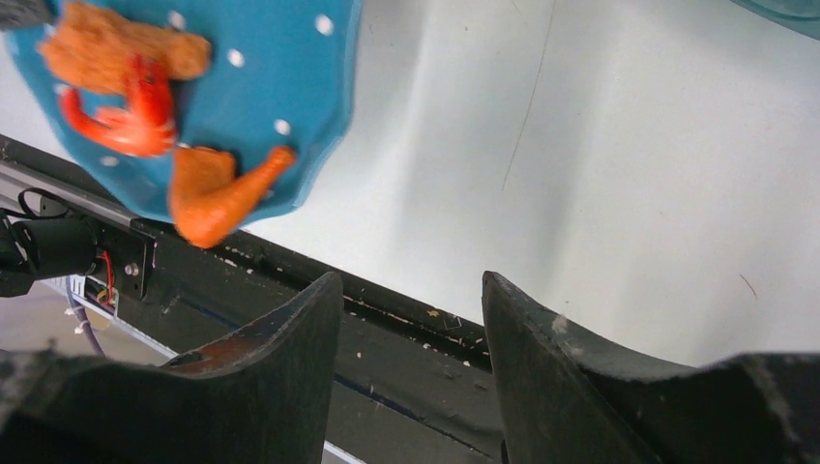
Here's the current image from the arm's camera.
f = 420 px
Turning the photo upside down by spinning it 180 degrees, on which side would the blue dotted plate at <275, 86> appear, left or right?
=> right
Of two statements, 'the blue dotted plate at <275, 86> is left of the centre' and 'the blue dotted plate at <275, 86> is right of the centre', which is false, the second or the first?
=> the second
